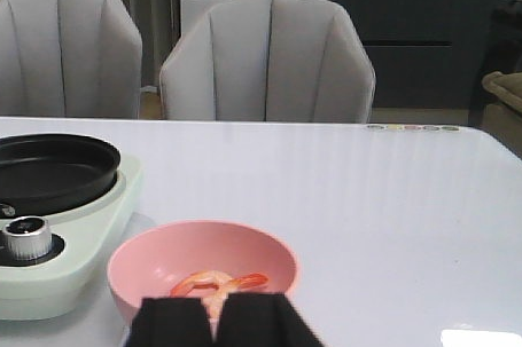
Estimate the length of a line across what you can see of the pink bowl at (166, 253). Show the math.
True size ≈ 13.3 cm
Opposite edges: (109, 281), (289, 247)
Size in pixels = √((289 − 109)² + (281 − 247)²) = 183 px
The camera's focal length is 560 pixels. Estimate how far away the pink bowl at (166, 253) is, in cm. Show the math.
Depth = focal length × true size ÷ size in pixels = 560 × 13.3 ÷ 183 = 40.7 cm
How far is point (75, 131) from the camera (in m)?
0.87
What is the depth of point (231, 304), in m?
0.11
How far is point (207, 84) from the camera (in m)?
1.32
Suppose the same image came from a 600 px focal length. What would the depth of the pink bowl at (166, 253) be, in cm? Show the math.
Depth = focal length × true size ÷ size in pixels = 600 × 13.3 ÷ 183 = 43.6 cm
